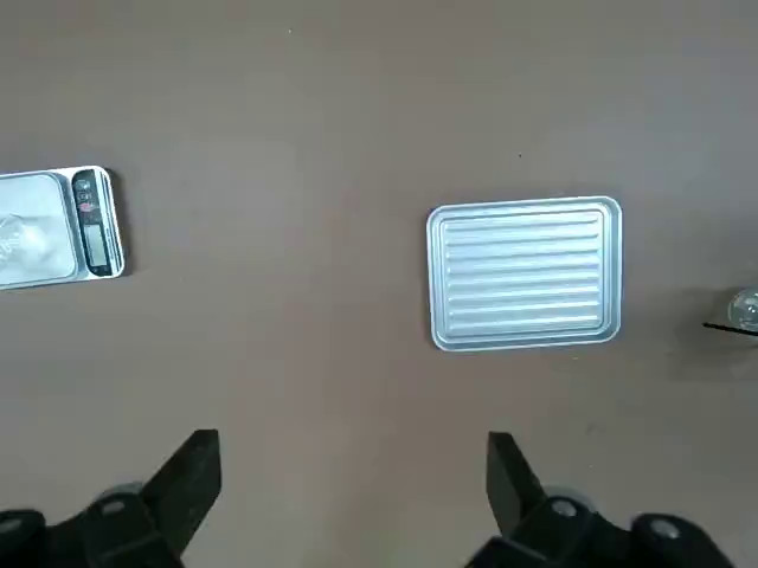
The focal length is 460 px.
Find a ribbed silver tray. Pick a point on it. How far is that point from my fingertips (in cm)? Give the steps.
Where the fingertips would meet: at (356, 439), depth ≈ 15.6 cm
Ribbed silver tray: at (525, 272), depth ≈ 62.2 cm
Ahead = object depth - fingertip depth = 62.2 - 15.6 = 46.6 cm
Right of the fingertips ≈ 20.4 cm
Down from the fingertips ≈ -7.5 cm
Total distance = √(ahead² + right² + down²) = √(46.6² + 20.4² + (-7.5)²) = 51.4 cm
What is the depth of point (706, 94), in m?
0.59
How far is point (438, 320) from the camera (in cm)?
63.0
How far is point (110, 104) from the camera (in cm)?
59.8
